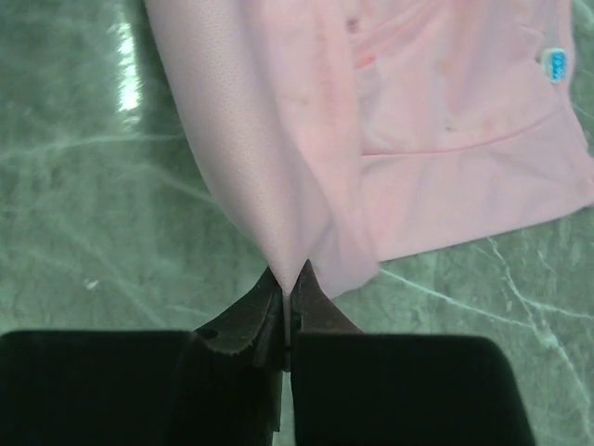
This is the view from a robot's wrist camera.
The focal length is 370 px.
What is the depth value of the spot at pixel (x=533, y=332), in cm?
30.8
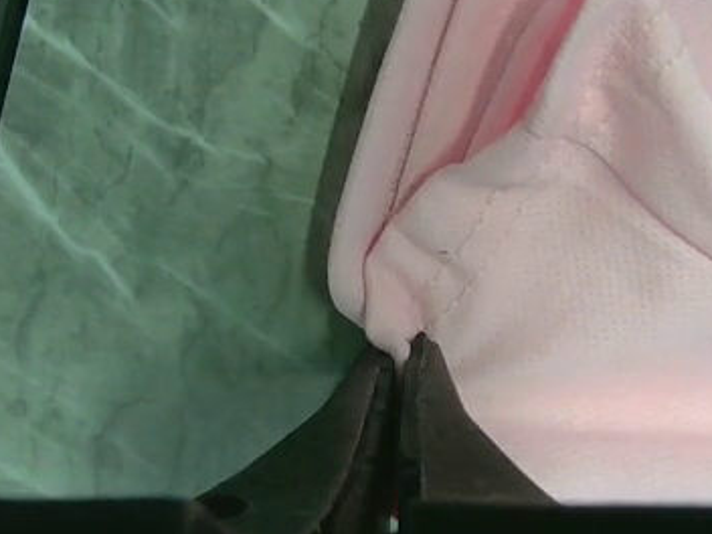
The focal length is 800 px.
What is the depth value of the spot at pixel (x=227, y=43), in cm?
12.8
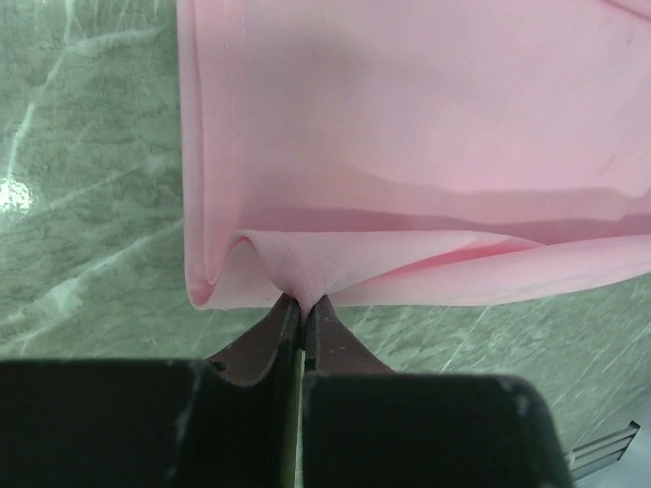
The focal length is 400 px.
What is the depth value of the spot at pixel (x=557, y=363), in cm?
39.3
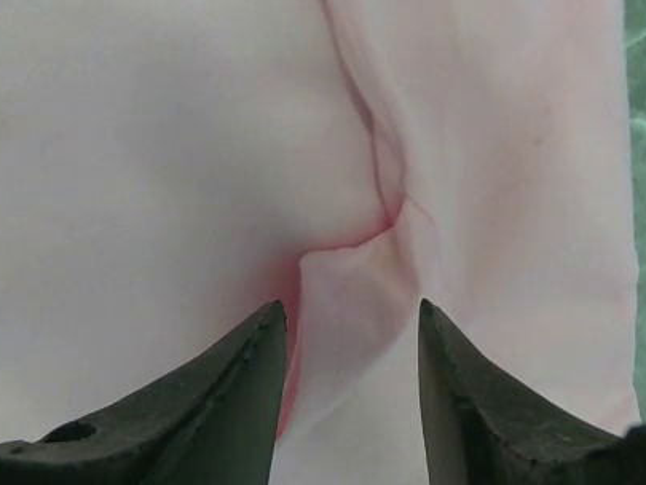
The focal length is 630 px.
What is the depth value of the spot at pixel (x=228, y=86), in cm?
16.2
